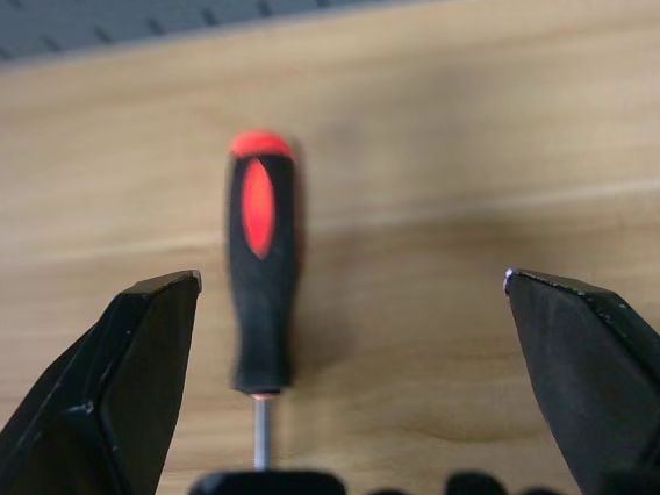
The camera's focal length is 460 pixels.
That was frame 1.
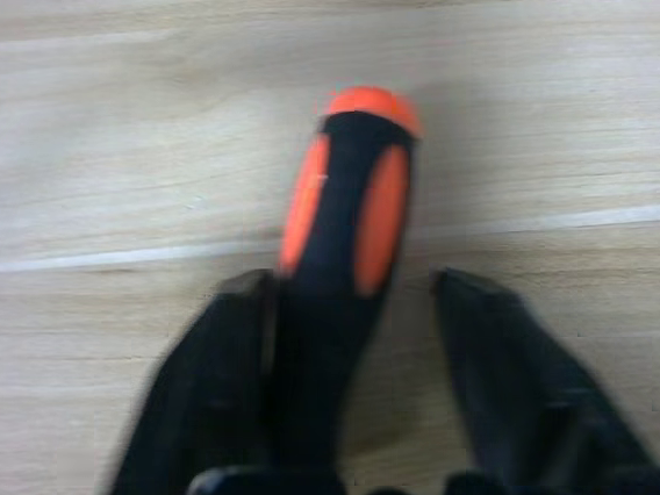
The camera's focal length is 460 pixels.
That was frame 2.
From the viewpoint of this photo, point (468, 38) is 13.3 centimetres away.
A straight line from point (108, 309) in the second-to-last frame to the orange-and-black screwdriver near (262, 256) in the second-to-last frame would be 8.1 centimetres long.
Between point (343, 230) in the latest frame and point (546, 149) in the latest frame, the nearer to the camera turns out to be point (343, 230) in the latest frame.
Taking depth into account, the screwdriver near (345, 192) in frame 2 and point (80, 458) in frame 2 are 8.4 centimetres apart.
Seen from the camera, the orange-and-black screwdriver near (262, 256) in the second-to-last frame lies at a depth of 15.3 centimetres.
